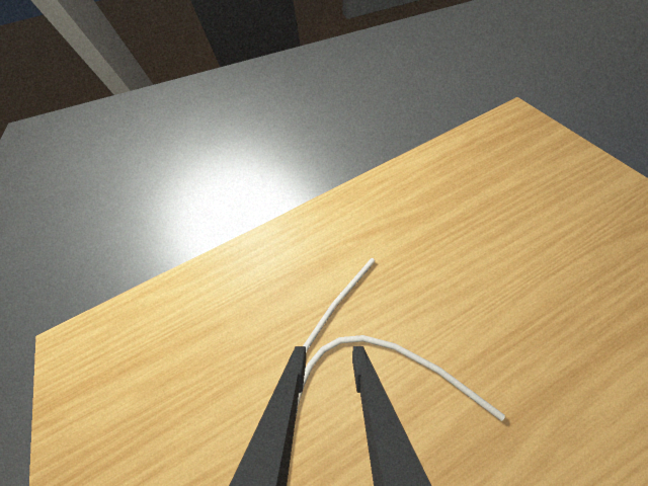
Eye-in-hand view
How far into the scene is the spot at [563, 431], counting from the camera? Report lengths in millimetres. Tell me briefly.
I'd say 188 millimeters.
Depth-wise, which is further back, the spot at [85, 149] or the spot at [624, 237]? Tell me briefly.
Farther: the spot at [85, 149]
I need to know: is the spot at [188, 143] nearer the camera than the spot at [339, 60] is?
yes
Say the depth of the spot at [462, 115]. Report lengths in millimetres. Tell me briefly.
Somewhere near 351 millimeters.
